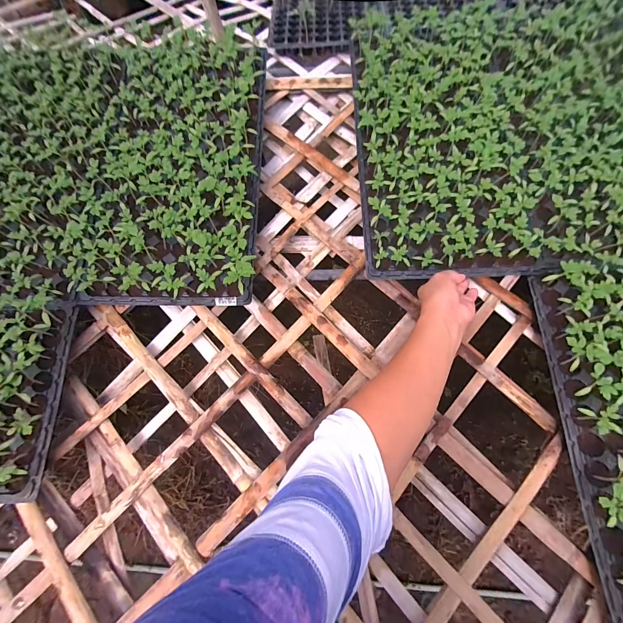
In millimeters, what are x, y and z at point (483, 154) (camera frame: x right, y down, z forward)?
(306, -278, 554)

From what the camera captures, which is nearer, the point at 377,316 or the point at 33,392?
the point at 33,392

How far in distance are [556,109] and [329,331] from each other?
63.0 centimetres

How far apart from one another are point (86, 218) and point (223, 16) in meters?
0.990

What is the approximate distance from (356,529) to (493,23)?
37.78 inches

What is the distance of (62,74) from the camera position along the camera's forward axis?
68.0 centimetres

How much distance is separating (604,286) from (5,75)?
49.34 inches

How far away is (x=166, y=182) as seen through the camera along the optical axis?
0.575m

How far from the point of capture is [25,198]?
1.886 feet

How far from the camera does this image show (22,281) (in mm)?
527

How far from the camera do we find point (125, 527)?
1.164m

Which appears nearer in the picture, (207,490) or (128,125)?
(128,125)

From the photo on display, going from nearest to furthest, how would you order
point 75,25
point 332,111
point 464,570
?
point 464,570
point 332,111
point 75,25

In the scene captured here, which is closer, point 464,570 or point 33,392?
point 464,570

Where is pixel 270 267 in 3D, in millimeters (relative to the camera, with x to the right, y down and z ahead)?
(-81, -87, 617)

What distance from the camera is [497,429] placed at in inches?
51.80

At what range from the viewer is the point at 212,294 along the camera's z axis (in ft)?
1.859

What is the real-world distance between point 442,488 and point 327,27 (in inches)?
45.58

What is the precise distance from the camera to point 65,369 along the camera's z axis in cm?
53.8

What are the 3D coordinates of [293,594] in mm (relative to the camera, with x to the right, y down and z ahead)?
(-11, 176, 194)

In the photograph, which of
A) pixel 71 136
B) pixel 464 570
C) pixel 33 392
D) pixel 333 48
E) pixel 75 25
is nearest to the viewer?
pixel 464 570

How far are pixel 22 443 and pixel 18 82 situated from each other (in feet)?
2.536

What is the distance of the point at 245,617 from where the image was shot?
6.89 inches
